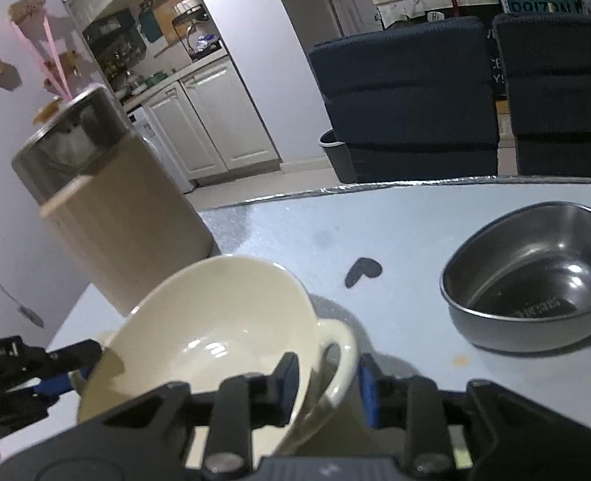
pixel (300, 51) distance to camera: 172.5 centimetres.
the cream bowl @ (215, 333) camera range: 22.7 centimetres.
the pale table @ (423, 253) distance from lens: 26.5 centimetres.
